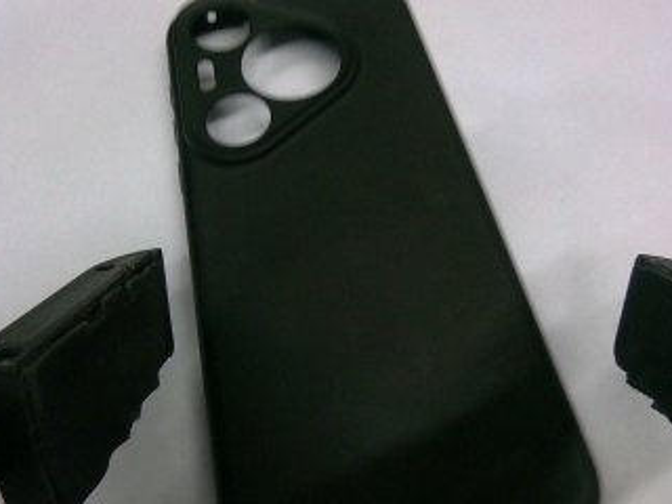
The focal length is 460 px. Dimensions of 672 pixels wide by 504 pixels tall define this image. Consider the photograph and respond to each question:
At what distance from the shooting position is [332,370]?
10.2 cm

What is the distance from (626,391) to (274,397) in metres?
0.09

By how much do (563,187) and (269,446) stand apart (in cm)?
10.6

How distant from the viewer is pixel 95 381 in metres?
0.06

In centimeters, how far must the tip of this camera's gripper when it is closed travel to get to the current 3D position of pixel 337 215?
2.2

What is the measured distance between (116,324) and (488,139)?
11.4 cm

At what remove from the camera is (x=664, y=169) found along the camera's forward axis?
5.22 inches

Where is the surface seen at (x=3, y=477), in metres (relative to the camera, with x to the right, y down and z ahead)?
(-0.040, 0.027, 0.056)

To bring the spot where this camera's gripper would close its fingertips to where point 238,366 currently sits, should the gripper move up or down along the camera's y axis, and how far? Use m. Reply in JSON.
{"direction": "down", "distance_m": 0.018}

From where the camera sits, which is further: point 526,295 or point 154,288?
point 526,295

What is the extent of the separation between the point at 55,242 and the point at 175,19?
76mm

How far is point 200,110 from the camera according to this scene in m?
0.13

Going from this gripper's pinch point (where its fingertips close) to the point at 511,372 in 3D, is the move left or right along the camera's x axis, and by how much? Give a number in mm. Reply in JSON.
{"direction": "right", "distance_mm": 26}

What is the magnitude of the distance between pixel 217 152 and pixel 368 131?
0.04m

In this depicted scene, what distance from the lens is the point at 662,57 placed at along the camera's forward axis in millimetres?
150

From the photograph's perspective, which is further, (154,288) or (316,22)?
(316,22)

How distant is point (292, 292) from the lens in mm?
108

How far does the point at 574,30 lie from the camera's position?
0.510 feet

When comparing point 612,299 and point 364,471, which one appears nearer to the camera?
point 364,471

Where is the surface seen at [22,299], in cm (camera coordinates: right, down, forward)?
(-8.1, 1.2, 12.0)

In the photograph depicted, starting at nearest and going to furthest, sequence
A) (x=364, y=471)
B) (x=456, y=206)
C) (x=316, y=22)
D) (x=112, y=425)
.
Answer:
(x=112, y=425), (x=364, y=471), (x=456, y=206), (x=316, y=22)

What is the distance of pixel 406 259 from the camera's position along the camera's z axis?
11.1 cm

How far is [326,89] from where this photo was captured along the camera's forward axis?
13.2 centimetres

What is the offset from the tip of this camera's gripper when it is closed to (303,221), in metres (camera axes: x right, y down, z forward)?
(-0.021, -0.015, 0.002)

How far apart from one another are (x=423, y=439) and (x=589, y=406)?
0.04m

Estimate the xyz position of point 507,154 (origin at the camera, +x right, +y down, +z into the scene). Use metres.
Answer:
(0.051, -0.029, 0.135)

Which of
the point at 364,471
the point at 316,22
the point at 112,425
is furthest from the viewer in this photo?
the point at 316,22
